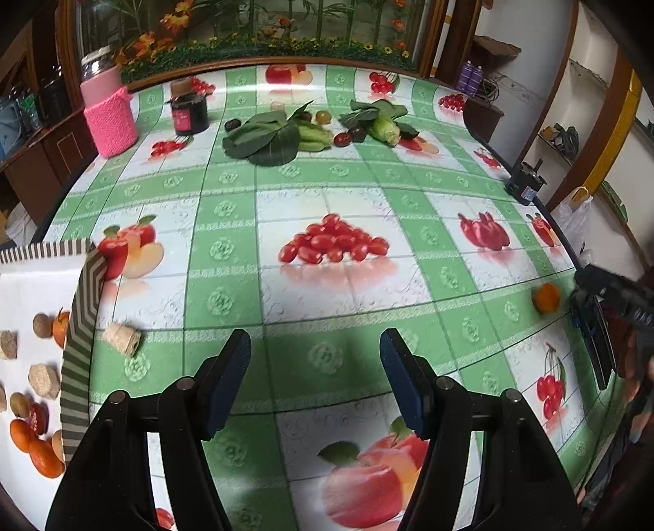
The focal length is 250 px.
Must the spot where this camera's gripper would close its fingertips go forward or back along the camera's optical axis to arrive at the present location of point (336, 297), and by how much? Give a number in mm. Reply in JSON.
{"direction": "forward", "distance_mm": 53}

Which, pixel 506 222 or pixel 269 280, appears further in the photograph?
pixel 506 222

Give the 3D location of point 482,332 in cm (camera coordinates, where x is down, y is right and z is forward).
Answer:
(5.6, 14.5, 17.8)

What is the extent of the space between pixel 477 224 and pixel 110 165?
51.6 centimetres

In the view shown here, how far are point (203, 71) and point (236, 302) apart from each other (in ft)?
3.56

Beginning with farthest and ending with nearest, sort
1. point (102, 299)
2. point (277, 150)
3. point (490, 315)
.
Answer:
1. point (277, 150)
2. point (490, 315)
3. point (102, 299)

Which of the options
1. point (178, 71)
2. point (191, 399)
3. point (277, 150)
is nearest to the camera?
point (191, 399)

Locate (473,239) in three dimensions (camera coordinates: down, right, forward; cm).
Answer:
(-3.1, 17.7, 24.1)

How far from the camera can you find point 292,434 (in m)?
0.13

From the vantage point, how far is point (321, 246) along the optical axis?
0.684 ft

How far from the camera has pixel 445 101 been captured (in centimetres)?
43.5

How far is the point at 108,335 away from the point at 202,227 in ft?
0.41

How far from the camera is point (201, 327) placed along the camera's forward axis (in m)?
0.16

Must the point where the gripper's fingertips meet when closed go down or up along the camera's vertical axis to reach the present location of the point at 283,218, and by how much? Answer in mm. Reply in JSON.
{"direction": "up", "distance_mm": 79}

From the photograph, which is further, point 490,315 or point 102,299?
point 490,315

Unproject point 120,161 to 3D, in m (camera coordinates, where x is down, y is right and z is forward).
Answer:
(-0.158, -0.291, 0.267)

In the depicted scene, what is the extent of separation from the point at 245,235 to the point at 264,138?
0.14 metres

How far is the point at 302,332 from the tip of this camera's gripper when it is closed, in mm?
38

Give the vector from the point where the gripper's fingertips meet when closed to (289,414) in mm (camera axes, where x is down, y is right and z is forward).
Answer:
(54, -16, 3)

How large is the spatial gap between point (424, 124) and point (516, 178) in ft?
0.72

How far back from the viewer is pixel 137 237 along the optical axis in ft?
0.64

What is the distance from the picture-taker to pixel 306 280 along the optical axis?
0.622 feet

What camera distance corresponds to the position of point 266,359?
15.2cm

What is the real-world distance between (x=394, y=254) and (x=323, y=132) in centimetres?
18.1

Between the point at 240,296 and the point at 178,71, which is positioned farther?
the point at 178,71

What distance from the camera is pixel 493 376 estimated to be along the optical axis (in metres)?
0.15

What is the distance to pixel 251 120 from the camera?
0.902 feet
